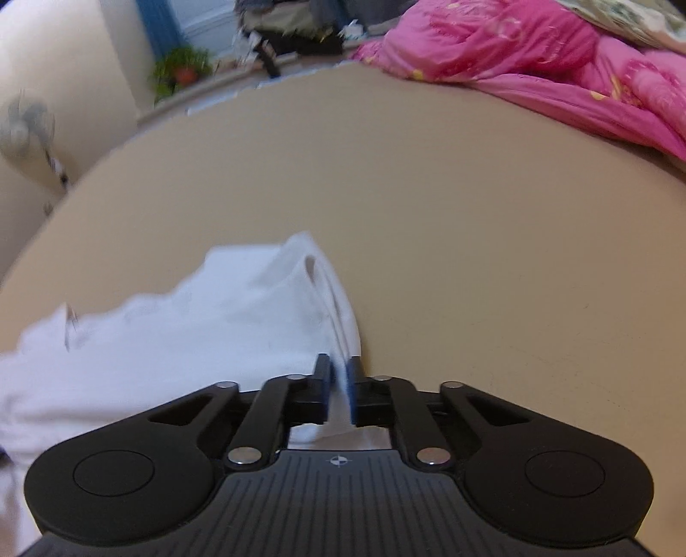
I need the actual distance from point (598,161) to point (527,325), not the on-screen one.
36.7 centimeters.

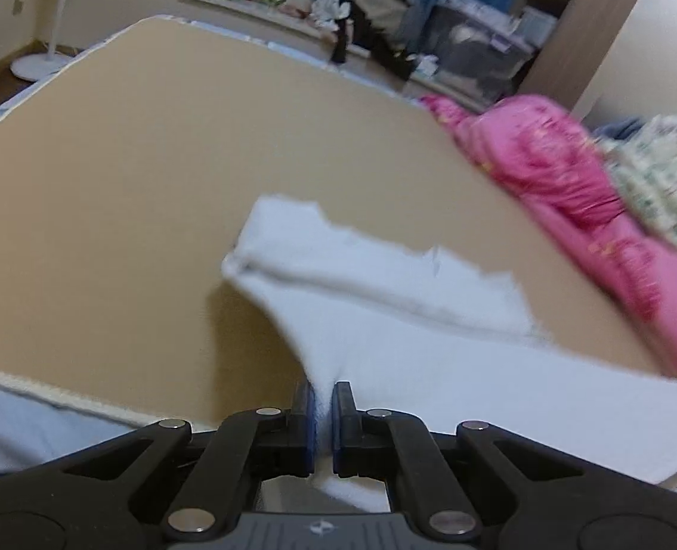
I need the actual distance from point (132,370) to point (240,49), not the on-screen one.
132.7 centimeters.

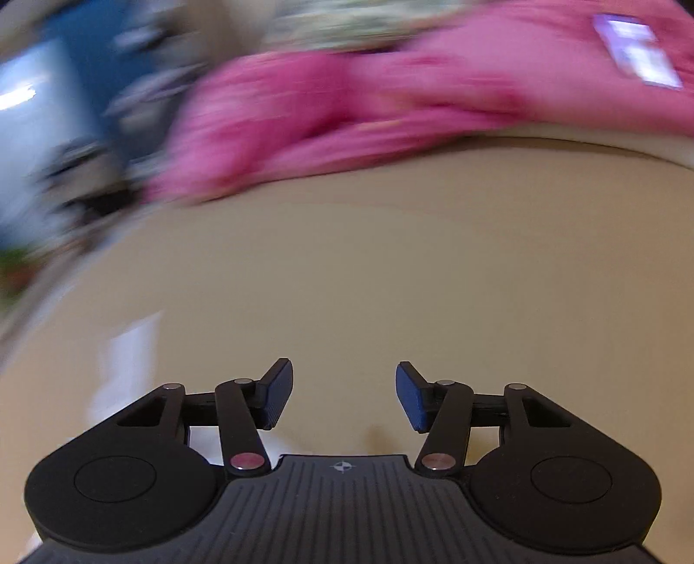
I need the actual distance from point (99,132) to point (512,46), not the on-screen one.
228.1 centimeters.

